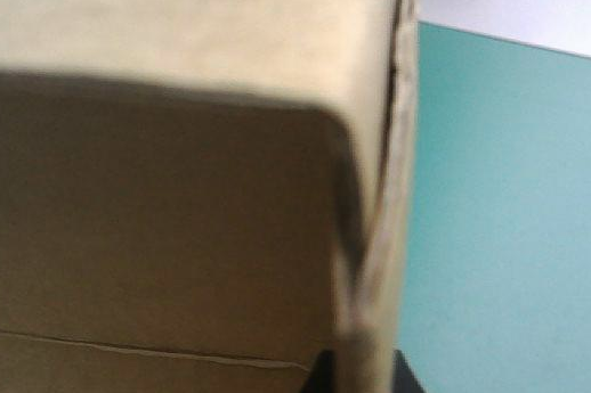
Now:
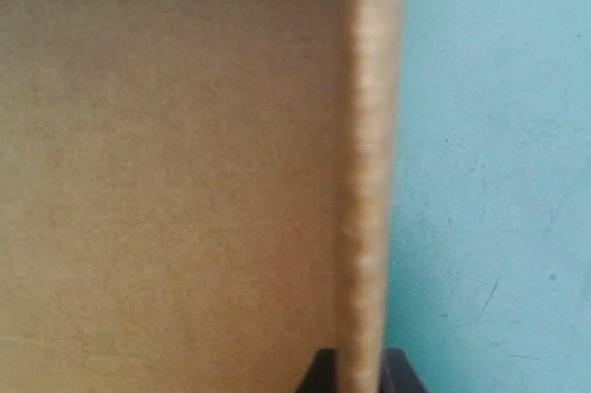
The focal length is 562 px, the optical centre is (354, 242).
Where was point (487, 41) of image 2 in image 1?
[525, 332]
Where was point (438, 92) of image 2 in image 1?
[454, 389]
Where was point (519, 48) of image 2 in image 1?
[567, 350]
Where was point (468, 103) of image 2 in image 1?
out of view
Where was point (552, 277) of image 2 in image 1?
out of view
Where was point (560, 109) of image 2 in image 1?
out of view
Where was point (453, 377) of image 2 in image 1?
out of view
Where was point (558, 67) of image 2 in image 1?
out of view
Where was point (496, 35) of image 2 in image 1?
[538, 327]
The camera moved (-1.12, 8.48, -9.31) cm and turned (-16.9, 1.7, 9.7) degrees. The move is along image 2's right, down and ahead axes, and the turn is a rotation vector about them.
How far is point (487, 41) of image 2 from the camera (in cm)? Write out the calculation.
Match in image 1: (525, 332)
Lens distortion: small
Without the rotation = (525, 332) rotated by (16.9, -1.7, -9.7) degrees = (506, 137)
Disparity in y = 137 - 41 = 96 px
Pixels from centre = 137 - 242 = -105 px
Depth = (focal length · move down - pixels from centre · move ahead) / disparity = (562 · 8.48 - (-105) · (-9.31)) / 96 = (4765.76 - 977.55) / 96 = 3788.21 / 96 = 39.5 cm
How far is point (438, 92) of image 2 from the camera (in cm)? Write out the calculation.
Match in image 1: (454, 389)
Lens distortion: small
Without the rotation = (454, 389) rotated by (16.9, -1.7, -9.7) degrees = (443, 204)
Disparity in y = 204 - 92 = 112 px
Pixels from centre = 204 - 242 = -38 px
Depth = (focal length · move down - pixels from centre · move ahead) / disparity = (562 · 8.48 - (-38) · (-9.31)) / 112 = (4765.76 - 353.78) / 112 = 4411.98 / 112 = 39.4 cm
